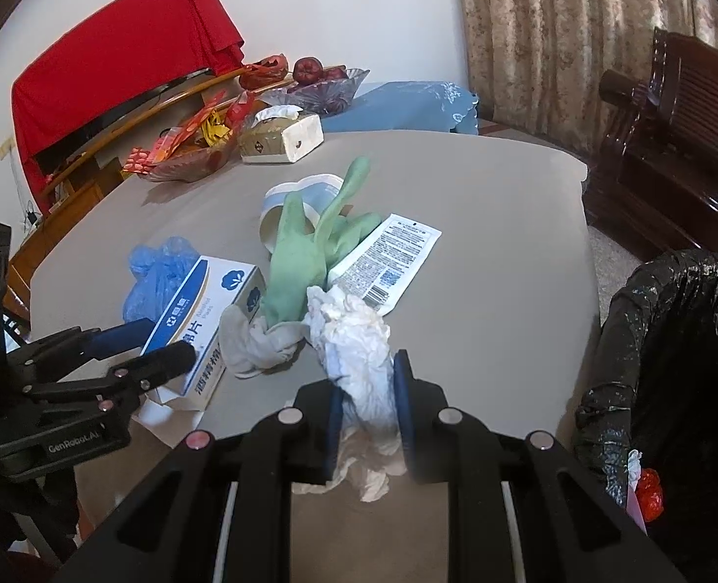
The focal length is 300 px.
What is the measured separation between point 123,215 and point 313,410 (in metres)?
0.663

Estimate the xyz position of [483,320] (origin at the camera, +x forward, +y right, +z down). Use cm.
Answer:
(17.2, 7.5, 1.8)

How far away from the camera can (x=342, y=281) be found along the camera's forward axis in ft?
0.644

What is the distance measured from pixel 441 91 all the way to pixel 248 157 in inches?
24.46

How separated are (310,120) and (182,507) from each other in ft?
1.572

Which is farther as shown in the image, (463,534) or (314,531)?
(314,531)

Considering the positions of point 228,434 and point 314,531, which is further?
point 228,434

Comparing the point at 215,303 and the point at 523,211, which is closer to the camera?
the point at 215,303

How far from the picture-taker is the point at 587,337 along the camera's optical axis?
144 mm

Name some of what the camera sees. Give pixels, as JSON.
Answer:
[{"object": "bin", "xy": [674, 319]}]

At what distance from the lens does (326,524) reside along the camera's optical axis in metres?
0.109

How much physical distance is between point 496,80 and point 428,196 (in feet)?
6.996

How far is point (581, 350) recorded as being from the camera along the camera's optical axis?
0.461 feet

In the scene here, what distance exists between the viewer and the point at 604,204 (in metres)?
0.801

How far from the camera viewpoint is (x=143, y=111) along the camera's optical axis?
38.15 inches

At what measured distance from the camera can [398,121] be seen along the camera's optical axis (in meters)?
0.497

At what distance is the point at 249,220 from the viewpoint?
312 mm

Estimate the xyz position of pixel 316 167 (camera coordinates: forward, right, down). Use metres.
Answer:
(0.377, -0.057, -0.165)
